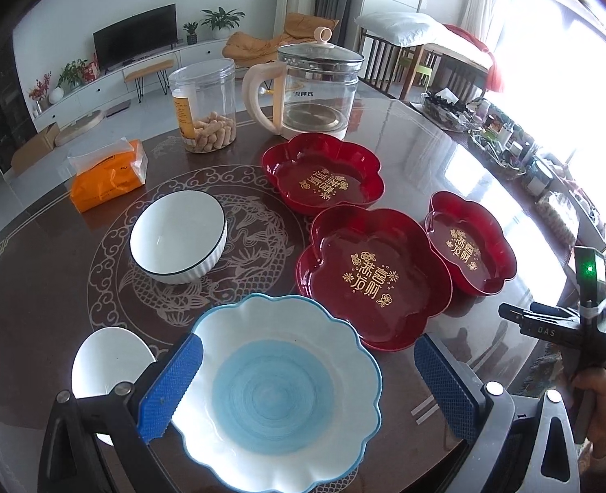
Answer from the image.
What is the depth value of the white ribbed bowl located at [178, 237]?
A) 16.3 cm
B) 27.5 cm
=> B
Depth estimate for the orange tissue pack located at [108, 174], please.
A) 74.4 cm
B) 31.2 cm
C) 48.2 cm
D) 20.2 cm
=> B
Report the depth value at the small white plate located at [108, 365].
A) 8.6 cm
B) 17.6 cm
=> B
